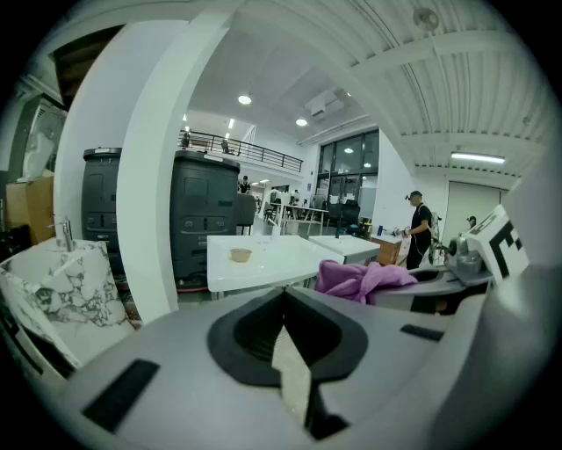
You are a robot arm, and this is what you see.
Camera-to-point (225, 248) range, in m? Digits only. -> 0.64
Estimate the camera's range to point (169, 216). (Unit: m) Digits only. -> 0.65
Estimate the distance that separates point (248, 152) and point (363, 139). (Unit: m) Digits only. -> 4.67
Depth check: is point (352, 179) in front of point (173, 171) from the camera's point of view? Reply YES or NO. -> NO
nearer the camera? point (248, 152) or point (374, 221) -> point (374, 221)
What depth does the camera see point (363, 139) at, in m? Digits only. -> 4.17
